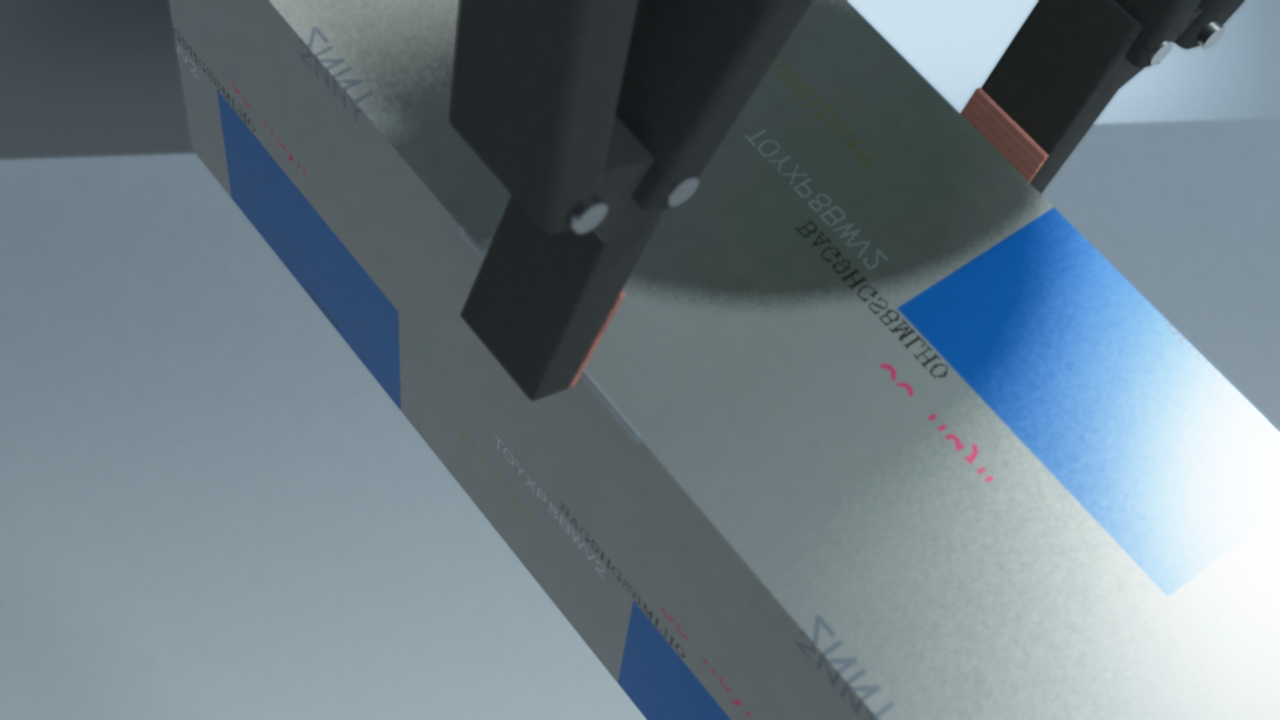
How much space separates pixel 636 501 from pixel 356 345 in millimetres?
88

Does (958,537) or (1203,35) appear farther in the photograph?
(1203,35)

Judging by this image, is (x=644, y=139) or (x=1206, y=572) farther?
(x=1206, y=572)

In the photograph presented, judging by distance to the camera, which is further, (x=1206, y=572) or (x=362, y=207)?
(x=362, y=207)

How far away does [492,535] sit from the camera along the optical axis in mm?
1119

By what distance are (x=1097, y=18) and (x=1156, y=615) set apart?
0.098 metres

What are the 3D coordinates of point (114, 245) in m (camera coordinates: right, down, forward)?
(-0.621, -0.135, 2.557)

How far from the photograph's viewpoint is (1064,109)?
329mm

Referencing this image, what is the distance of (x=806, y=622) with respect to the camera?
0.864 ft

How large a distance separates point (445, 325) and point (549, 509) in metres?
0.031

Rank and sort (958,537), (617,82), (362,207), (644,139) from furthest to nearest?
1. (362,207)
2. (958,537)
3. (644,139)
4. (617,82)

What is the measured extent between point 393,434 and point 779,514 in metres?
1.133

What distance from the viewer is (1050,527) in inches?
10.75

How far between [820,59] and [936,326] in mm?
46

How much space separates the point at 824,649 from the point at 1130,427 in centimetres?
5.3

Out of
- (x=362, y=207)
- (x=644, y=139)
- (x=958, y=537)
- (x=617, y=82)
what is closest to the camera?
(x=617, y=82)

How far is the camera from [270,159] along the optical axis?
0.345 m

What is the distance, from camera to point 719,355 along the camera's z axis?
0.282 metres

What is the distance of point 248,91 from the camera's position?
33.6 centimetres

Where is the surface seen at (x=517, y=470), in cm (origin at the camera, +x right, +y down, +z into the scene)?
(-1.8, 1.6, 32.2)

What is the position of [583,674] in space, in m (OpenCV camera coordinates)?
(-0.023, 0.128, 0.883)

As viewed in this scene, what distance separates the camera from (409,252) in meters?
0.312

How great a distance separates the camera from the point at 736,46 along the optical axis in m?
0.236
